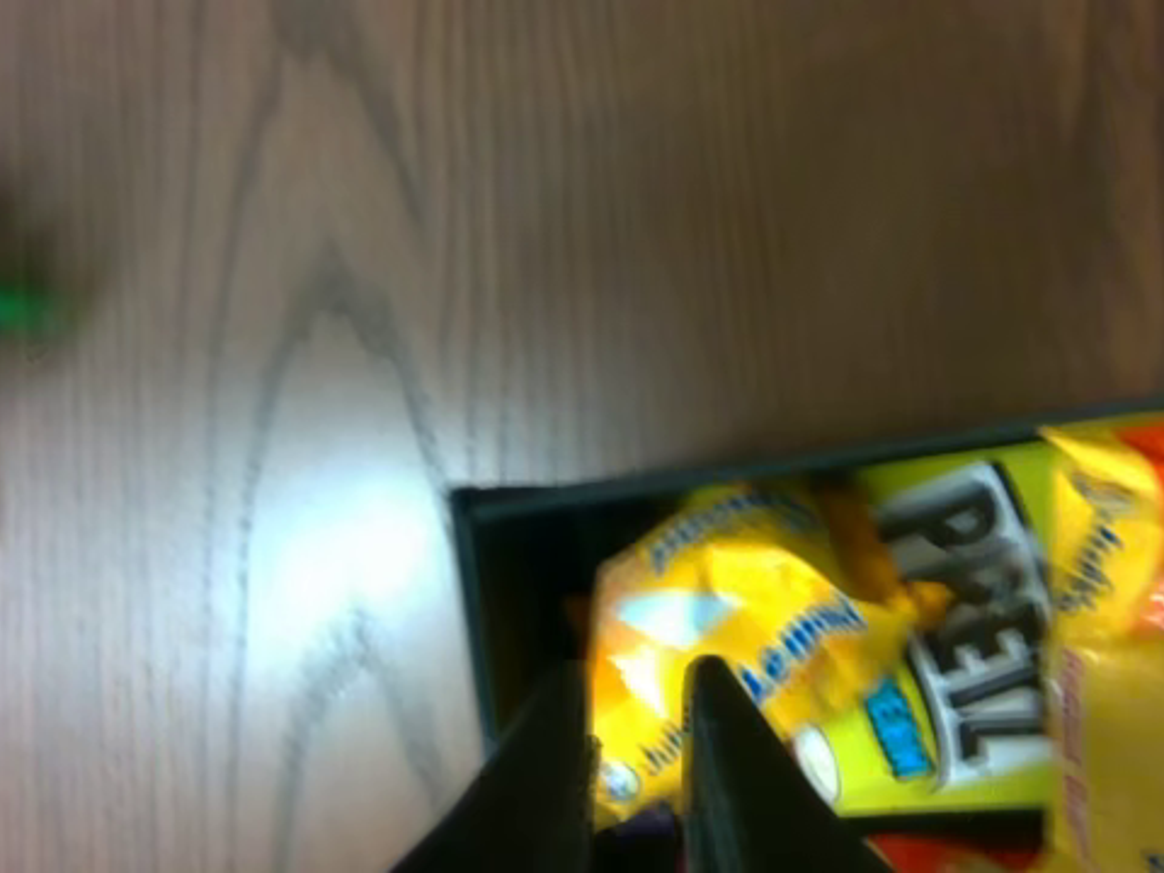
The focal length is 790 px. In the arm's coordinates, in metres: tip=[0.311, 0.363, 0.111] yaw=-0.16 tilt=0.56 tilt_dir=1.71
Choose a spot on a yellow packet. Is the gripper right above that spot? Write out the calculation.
Yellow packet: pixel (757, 655)
Going straight down, the gripper lands at: (673, 657)
Error right in the picture ≈ 0.014 m
Error up in the picture ≈ 0.000 m
Picture right, in the arm's axes = (cos(yaw), sin(yaw)) = (cos(-0.16), sin(-0.16)) = (0.987, -0.159)
Picture up, in the arm's axes = (-sin(yaw), cos(yaw)) = (0.159, 0.987)
Move = error right × picture right + error up × picture up = 0.014 × (0.987, -0.159) + 0.000 × (0.159, 0.987) = (0.014, -0.002) m
New position = tip + move = (0.311, 0.363) + (0.014, -0.002) = (0.325, 0.361) m
Length of the move = √(0.014² + (-0.002)²) = 0.014 m
Lined up (within 0.02 m)? 0.014 < 0.02, so yes
